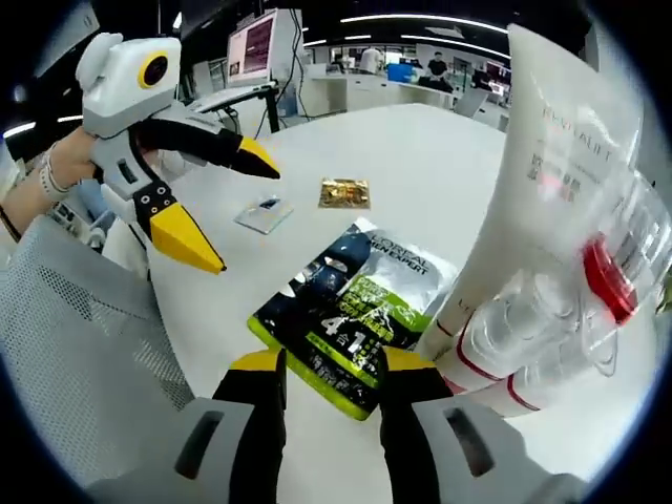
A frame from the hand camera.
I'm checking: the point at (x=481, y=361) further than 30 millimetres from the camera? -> Yep
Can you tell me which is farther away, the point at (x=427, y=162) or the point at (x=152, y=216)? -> The point at (x=427, y=162)
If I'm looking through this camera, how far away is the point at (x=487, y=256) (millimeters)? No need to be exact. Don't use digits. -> Seventy-nine millimetres
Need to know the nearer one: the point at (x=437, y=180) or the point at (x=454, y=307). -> The point at (x=454, y=307)
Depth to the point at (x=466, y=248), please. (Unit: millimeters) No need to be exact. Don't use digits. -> Two hundred eleven millimetres
